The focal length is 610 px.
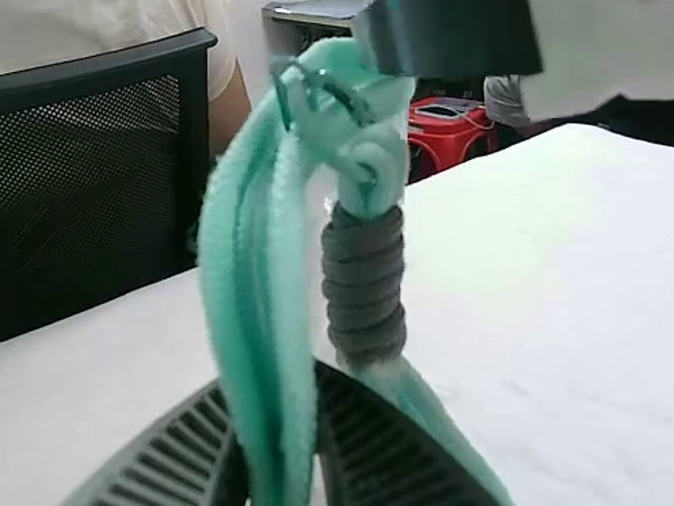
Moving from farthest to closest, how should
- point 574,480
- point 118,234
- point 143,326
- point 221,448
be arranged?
point 118,234
point 143,326
point 574,480
point 221,448

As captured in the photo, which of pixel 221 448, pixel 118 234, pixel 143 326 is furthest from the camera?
pixel 118 234

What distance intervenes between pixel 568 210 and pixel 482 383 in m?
0.205

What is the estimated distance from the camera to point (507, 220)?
501mm

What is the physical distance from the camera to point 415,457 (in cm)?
9.5

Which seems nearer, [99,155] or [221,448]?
[221,448]

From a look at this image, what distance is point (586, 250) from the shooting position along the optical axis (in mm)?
450

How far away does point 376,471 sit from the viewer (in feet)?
0.307

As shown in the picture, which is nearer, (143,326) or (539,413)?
(539,413)

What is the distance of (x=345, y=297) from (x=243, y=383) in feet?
0.107

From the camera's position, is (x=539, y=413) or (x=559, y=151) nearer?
(x=539, y=413)

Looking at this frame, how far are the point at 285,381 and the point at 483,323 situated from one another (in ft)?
1.032

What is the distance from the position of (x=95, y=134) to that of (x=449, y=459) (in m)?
0.543

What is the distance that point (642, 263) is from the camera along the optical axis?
427mm

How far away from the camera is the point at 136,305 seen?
0.483 metres

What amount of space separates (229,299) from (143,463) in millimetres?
28

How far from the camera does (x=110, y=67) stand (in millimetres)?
541

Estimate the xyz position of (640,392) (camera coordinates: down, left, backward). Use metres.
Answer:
(0.074, -0.162, -0.334)

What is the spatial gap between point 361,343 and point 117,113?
19.96 inches

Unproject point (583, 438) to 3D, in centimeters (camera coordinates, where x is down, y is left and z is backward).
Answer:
(9.4, -12.4, -31.5)

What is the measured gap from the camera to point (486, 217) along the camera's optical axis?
0.511 metres

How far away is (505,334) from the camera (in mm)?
388

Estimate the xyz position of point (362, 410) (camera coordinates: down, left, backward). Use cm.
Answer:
(2.7, -0.4, -10.7)
